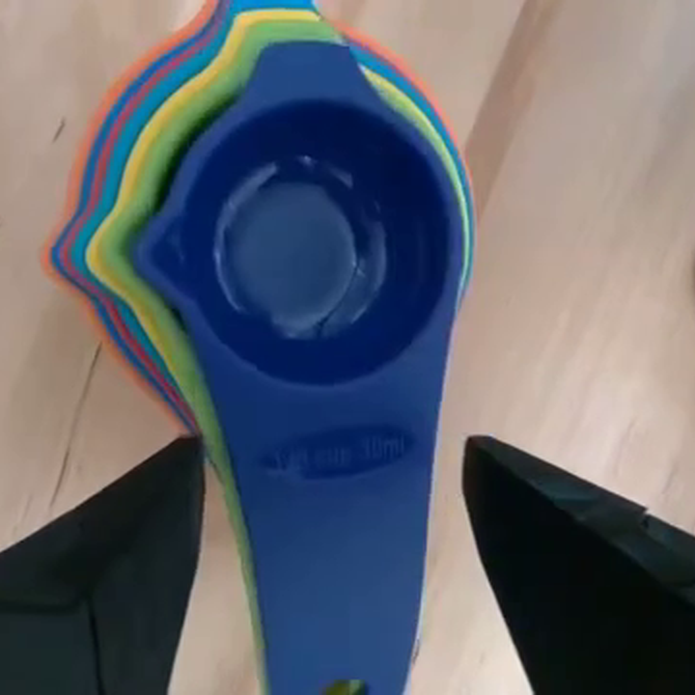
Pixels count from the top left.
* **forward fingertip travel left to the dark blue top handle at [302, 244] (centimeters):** 2.6
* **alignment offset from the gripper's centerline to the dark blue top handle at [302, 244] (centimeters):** left by 0.7, then up by 3.2
